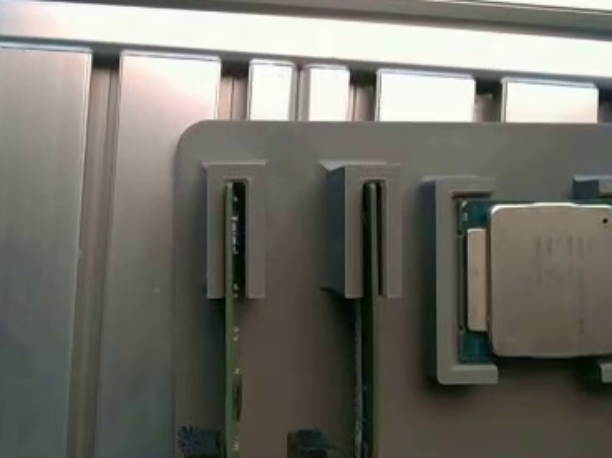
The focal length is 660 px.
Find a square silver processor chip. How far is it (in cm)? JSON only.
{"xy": [554, 271], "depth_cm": 18.1}
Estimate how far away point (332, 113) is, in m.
0.202
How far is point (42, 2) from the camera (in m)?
0.201
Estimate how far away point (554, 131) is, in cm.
19.8
